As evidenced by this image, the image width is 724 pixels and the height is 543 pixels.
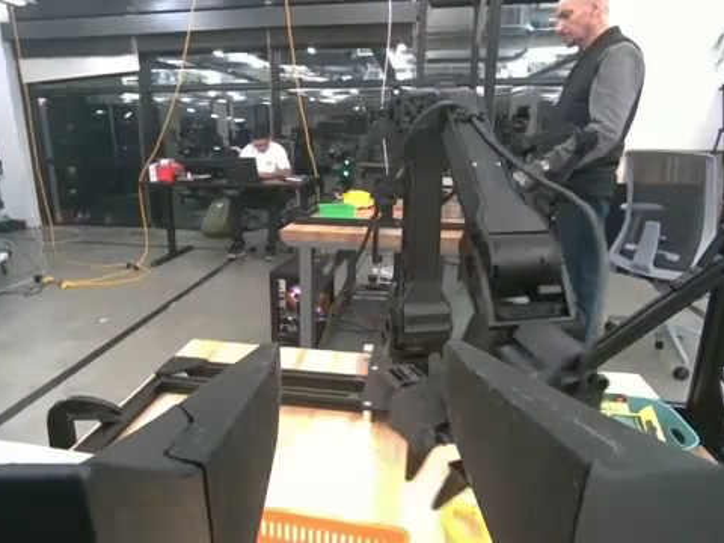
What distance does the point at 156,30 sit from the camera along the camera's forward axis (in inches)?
178.12

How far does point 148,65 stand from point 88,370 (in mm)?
3369

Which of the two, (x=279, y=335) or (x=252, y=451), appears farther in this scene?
(x=279, y=335)

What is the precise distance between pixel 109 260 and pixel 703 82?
531.6cm

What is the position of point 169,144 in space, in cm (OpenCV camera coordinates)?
(-194.7, -128.8, 479.4)

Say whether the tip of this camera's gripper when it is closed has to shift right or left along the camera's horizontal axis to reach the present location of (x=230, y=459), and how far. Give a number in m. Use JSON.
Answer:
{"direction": "left", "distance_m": 0.019}

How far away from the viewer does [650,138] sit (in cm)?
411.4

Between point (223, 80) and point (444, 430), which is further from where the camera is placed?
point (223, 80)

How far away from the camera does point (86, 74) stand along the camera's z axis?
4655 mm

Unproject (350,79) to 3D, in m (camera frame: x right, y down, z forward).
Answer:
(-0.114, -1.797, 4.578)

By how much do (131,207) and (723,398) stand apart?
525.1 centimetres

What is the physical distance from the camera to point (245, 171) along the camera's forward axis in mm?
4434

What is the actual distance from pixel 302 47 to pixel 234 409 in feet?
16.234

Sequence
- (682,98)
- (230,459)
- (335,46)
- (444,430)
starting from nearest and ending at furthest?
(230,459) < (444,430) < (682,98) < (335,46)

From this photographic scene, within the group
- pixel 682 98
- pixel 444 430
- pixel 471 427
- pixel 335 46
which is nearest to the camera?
pixel 471 427

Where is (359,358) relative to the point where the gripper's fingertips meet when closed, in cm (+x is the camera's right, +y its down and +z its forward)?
(-0.7, 12.9, 73.2)

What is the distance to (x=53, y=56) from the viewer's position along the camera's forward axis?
15.151 feet

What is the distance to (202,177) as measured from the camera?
4.528 m

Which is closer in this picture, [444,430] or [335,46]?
[444,430]

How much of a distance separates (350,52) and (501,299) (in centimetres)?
459.3

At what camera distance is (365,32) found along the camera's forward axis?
14.636 feet

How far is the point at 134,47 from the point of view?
4.570 meters

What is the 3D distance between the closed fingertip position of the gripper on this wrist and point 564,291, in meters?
0.347

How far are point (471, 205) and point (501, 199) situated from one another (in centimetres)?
2.6

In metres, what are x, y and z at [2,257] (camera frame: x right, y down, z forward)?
(-3.321, -0.133, 4.221)

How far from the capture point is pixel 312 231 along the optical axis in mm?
1922

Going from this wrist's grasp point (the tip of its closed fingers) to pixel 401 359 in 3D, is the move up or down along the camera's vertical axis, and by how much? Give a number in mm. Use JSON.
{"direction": "down", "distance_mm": 95}
